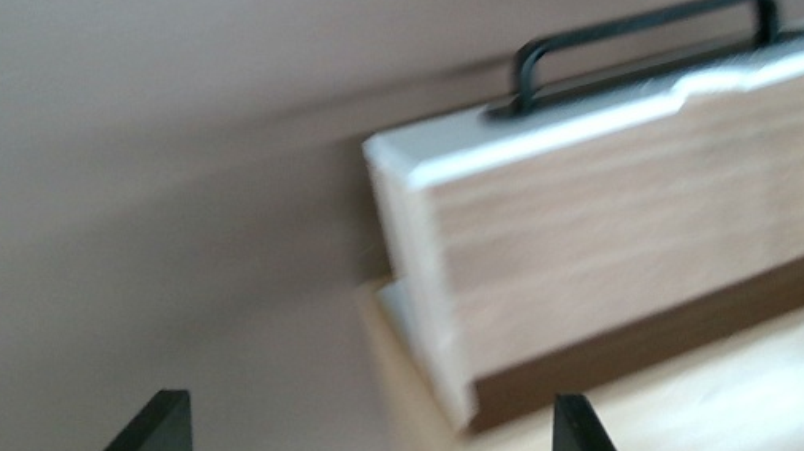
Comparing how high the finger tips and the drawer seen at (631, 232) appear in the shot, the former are lower.
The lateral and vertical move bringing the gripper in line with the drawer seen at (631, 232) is 15 centimeters to the right and 0 centimeters up.
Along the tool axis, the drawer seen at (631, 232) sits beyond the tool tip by 23 centimeters.
